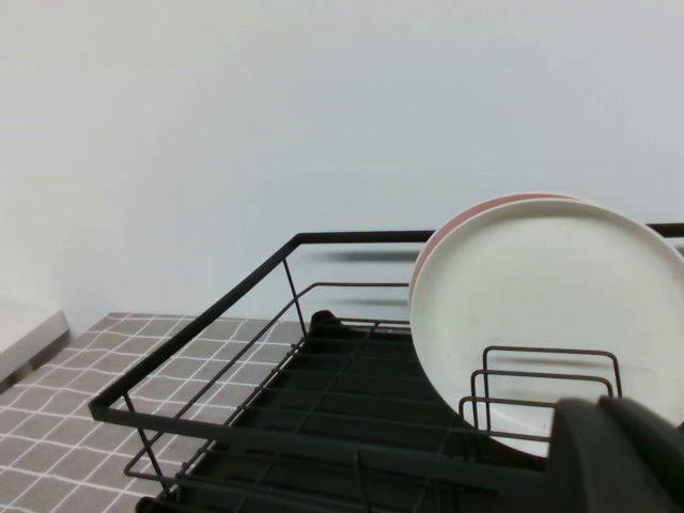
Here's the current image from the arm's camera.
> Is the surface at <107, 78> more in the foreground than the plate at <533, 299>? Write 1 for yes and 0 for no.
0
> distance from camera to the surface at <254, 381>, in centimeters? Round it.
Somewhere near 65 centimeters.
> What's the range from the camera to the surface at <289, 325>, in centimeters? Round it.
It's about 74 centimeters away.
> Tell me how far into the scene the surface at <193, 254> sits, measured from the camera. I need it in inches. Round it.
Approximately 30 inches.
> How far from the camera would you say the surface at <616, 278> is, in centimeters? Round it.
About 40 centimeters from the camera.
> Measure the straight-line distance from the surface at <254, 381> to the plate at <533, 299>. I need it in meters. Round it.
Roughly 0.32 meters.
